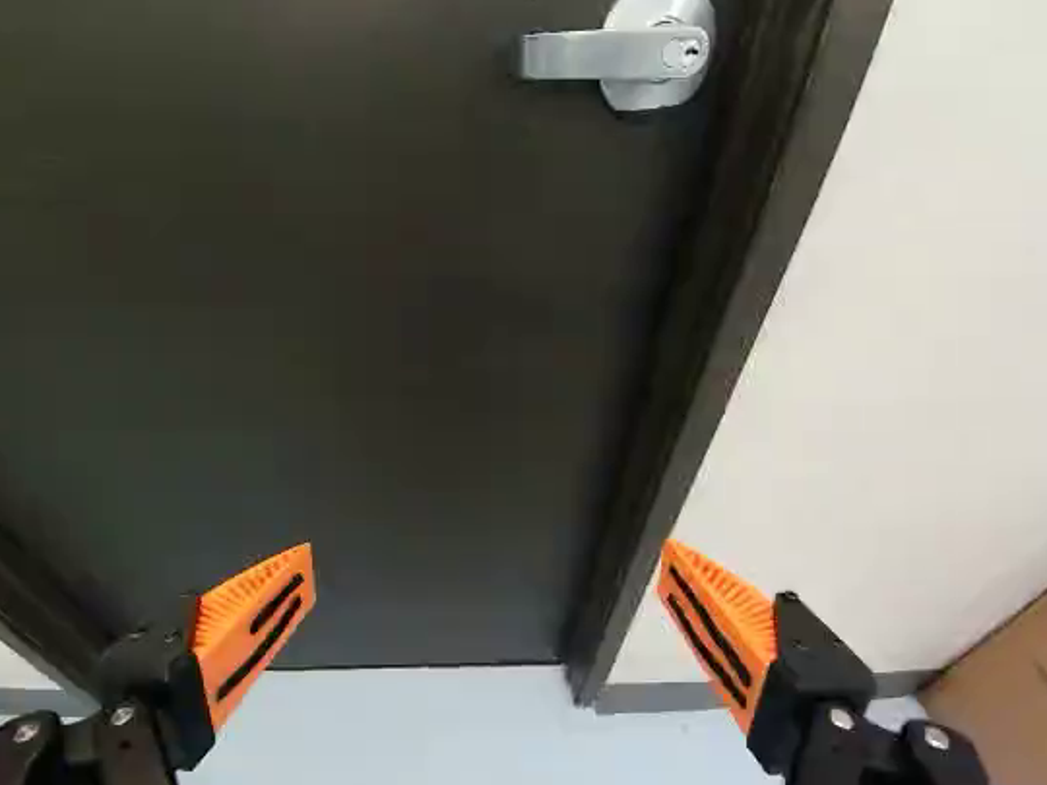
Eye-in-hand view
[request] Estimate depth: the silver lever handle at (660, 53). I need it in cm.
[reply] 28.9 cm.
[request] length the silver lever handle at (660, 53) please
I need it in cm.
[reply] 11.9 cm.
